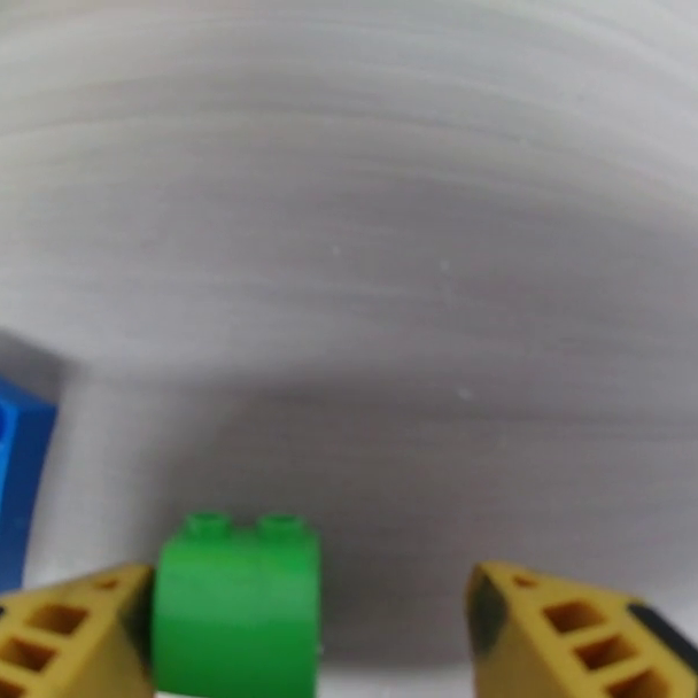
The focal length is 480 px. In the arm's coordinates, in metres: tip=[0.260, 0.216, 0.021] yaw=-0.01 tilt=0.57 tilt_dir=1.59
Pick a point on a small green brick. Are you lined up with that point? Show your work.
Small green brick: pixel (234, 603)
Spot straight below the gripper: (331, 591)
Error right in the image ≈ -0.017 m
Error up in the image ≈ 0.006 m (measured in the arm's xy plane; from this camera angle, the point appears below the landing spot)
Image right, in the arm's axes = (cos(yaw), sin(yaw)) = (cos(-0.01), sin(-0.01)) = (1.000, -0.010)
Image up, in the arm's axes = (-sin(yaw), cos(yaw)) = (0.010, 1.000)
Move = error right · image right + error up · image up = -0.017 · (1.000, -0.010) + 0.006 · (0.010, 1.000) = (-0.017, 0.006) m
New position = tip + move = (0.260, 0.216) + (-0.017, 0.006) = (0.243, 0.222) m
Length of the move = √((-0.017)² + 0.006²) = 0.018 m
Lined up (within 0.02 m)? 0.018 < 0.02, so yes
